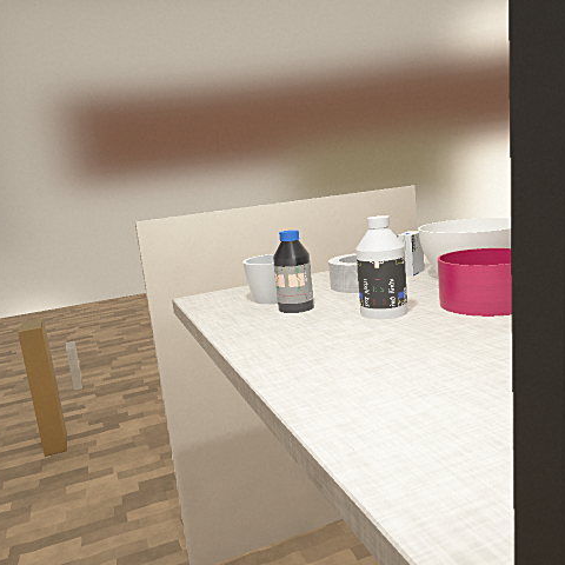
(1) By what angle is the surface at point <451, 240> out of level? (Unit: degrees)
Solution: 85 degrees.
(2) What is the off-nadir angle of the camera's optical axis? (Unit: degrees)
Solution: 78 degrees.
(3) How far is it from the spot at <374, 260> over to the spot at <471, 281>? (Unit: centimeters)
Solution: 12.7 cm.
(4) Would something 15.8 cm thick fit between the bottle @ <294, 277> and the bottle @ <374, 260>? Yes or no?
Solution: No.
